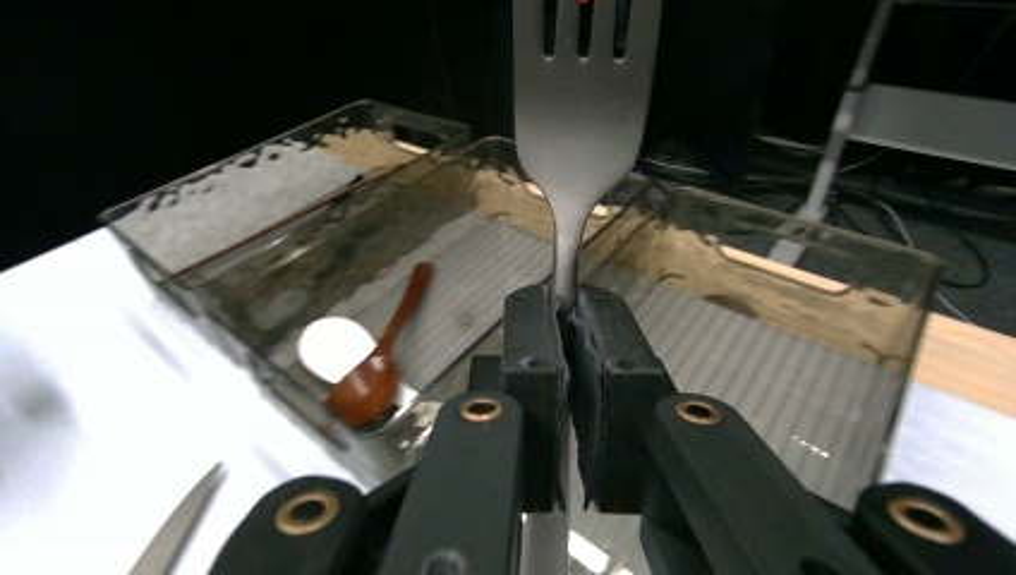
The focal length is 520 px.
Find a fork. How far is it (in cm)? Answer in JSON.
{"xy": [581, 89], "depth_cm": 9.1}
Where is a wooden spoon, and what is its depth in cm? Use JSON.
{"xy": [360, 396], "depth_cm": 30.0}
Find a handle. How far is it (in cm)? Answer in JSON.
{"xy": [425, 269], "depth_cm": 41.8}
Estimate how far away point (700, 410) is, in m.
0.07
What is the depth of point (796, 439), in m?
0.29
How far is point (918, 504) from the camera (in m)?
0.06
